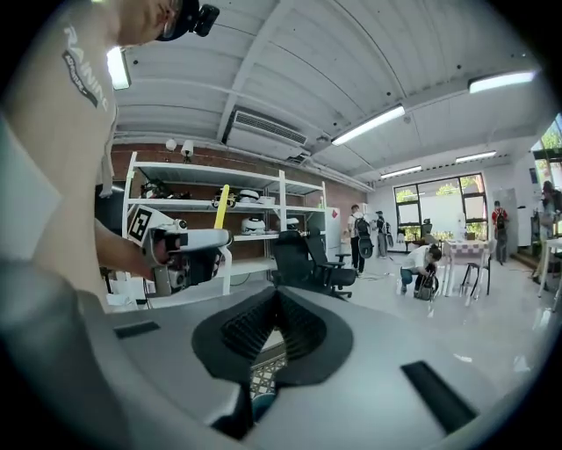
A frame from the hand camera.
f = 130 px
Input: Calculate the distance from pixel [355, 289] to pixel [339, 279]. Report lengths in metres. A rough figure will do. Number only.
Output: 0.9
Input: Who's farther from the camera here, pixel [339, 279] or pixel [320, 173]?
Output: pixel [320, 173]
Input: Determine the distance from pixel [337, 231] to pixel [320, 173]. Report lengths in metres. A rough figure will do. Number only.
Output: 1.5
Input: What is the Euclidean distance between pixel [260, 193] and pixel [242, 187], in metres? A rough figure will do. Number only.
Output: 0.4
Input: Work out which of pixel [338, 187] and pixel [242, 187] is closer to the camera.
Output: pixel [242, 187]
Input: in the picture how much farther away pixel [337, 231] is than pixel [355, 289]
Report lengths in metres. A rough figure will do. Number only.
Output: 0.7
